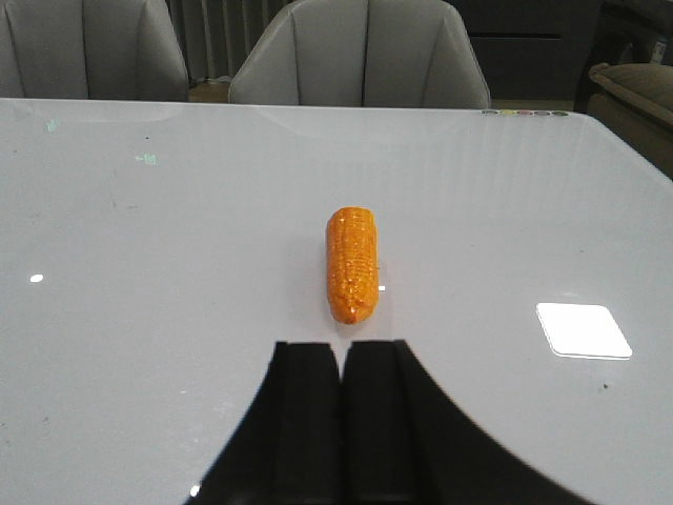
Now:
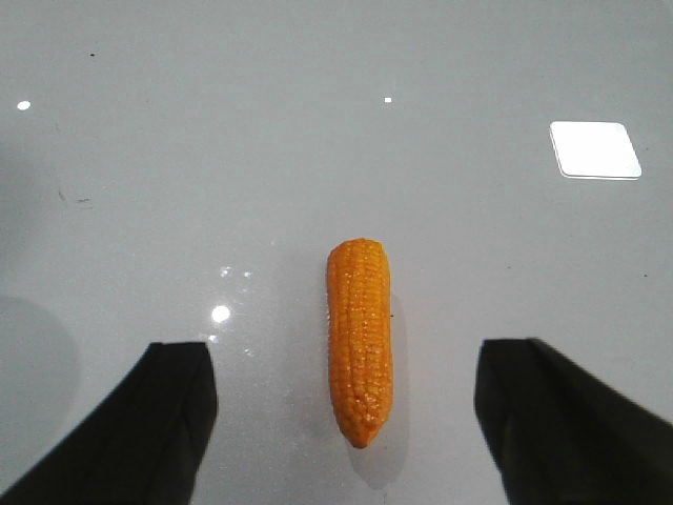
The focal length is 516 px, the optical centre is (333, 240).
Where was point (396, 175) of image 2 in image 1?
[381, 199]
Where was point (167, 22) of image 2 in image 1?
[205, 125]
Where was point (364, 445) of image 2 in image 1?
[354, 320]
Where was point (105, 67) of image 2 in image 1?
[155, 145]
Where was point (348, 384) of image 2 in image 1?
[342, 276]
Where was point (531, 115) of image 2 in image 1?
[485, 173]
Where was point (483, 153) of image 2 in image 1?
[448, 190]
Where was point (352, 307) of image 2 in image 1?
[346, 236]
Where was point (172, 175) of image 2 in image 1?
[204, 196]
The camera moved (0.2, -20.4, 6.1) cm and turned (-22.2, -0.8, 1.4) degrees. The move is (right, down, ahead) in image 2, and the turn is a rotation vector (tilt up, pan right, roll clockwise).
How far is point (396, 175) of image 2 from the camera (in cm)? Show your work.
Same point in image 1: (381, 199)
Lens distortion: small
Corrected for the turn = (381, 199) rotated by (22.2, 0.8, -1.4) degrees = (391, -22)
Disparity in y = -22 − 175 = -197 px
Pixels from centre = -22 − 240 = -262 px
Depth = (focal length × move down − pixels from centre × move ahead) ÷ disparity = (516 × (-20.4) − (-262) × 6.1) ÷ (-197) = (-10526.4 − (-1598.2)) ÷ (-197) = -8928.2 ÷ (-197) = 45.3 cm
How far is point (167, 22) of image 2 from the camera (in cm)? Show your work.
Same point in image 1: (205, 125)
Lens distortion: small
Corrected for the turn = (205, 125) rotated by (22.2, 0.8, -1.4) degrees = (184, -113)
Disparity in y = -113 − 22 = -135 px
Pixels from centre = -113 − 240 = -353 px
Depth = (focal length × move down − pixels from centre × move ahead) ÷ disparity = (516 × (-20.4) − (-353) × 6.1) ÷ (-135) = (-10526.4 − (-2153.3)) ÷ (-135) = -8373.1 ÷ (-135) = 62.0 cm
